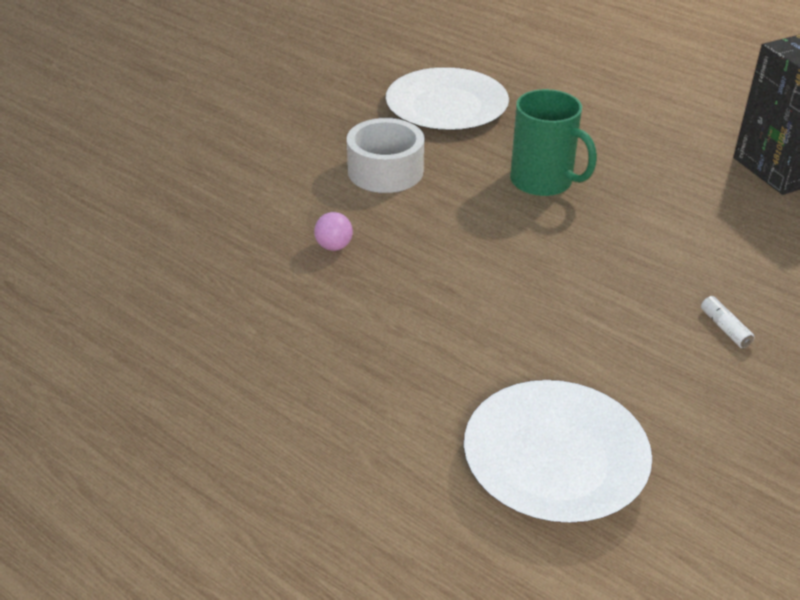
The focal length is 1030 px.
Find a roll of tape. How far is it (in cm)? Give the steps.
Position in the image: (385, 167)
Edges: (347, 155), (423, 155)
Apparent size = 423 - 347 = 76 px
True size ~ 9.2 cm
Depth = focal length * true size / apparent size = 1030 * 9.2 / 76 = 124.7 cm
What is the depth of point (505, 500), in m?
0.874
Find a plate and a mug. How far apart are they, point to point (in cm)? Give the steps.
Plate: pixel (447, 98), depth ~ 142.5 cm
Mug: pixel (548, 143), depth ~ 120.5 cm
Difference across the image ~ 14.4 cm
Depth difference = 142.5 - 120.5 = 22.0 cm
Distance = sqrt(difference across the image**2 + depth difference**2) = sqrt(14.4**2 + 22.0**2) = 26.3 cm
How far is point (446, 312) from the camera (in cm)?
108.9
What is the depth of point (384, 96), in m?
1.436
